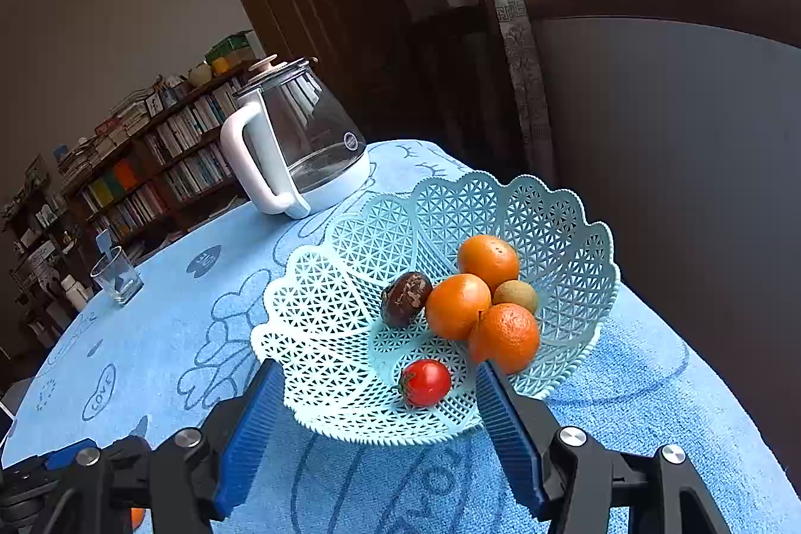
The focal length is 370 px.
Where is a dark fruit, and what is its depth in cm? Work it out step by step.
Location: (402, 300)
Opposite edges: (385, 322), (422, 273)
Size in pixels = sqrt((422 - 385)^2 + (322 - 273)^2) = 61 px
Actual size: about 3.9 cm
Depth = focal length * actual size / size in pixels = 370 * 3.9 / 61 = 23.7 cm
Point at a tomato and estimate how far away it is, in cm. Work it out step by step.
Location: (425, 381)
Opposite edges: (401, 391), (450, 374)
Size in pixels = sqrt((450 - 401)^2 + (391 - 374)^2) = 52 px
Actual size: about 2.7 cm
Depth = focal length * actual size / size in pixels = 370 * 2.7 / 52 = 19.2 cm
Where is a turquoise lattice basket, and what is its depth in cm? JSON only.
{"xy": [332, 343], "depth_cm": 24.4}
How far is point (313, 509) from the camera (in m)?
0.164
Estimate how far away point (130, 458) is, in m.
0.067
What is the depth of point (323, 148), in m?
0.436
